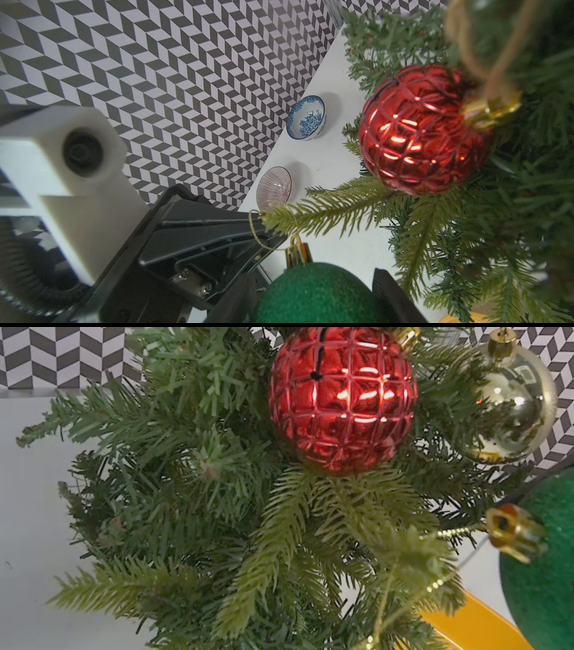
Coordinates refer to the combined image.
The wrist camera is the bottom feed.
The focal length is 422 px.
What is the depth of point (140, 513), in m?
0.183
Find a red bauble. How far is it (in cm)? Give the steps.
Pixel: (344, 394)
Opposite edges: (291, 337), (396, 452)
Size in pixels = sqrt((396 - 291)^2 + (452 - 337)^2) = 156 px
Physical size ≈ 5.6 cm
Distance from the camera = focal length * physical size / size in pixels = 422 * 5.6 / 156 = 15.1 cm
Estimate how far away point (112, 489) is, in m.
0.198
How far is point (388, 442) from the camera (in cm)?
15.6
